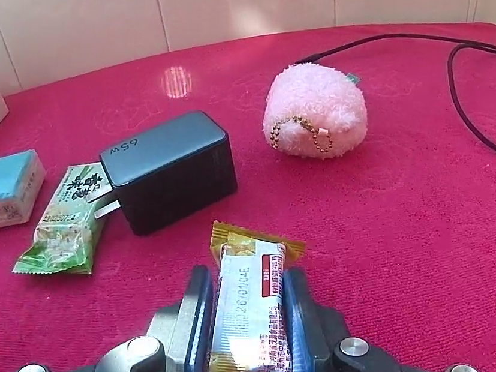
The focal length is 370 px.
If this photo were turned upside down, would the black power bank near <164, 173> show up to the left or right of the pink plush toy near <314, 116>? right
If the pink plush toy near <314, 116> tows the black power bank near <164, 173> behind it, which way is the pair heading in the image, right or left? right
